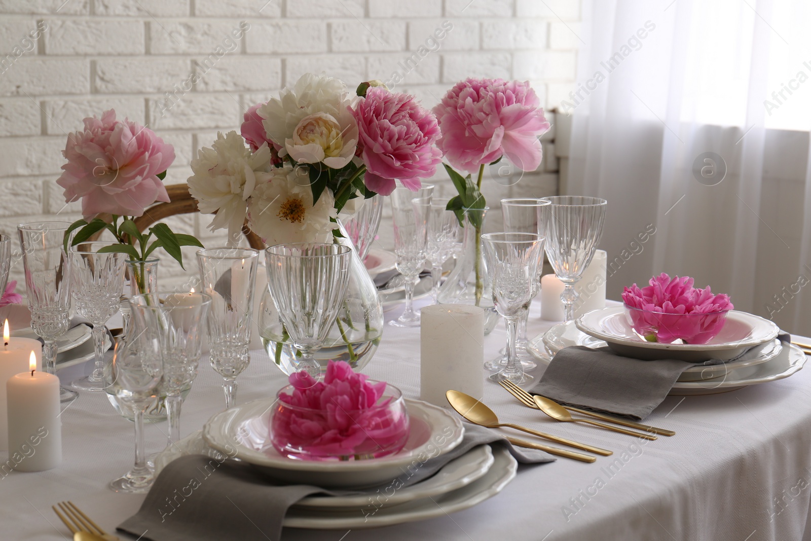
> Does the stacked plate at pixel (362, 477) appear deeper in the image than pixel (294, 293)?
No
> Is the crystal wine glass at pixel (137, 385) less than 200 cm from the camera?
Yes
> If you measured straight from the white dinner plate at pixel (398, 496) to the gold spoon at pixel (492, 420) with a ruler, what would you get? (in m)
0.206 m
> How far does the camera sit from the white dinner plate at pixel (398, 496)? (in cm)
85.3 cm
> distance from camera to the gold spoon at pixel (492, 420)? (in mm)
1040 mm
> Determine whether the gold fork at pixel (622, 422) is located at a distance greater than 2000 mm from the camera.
No
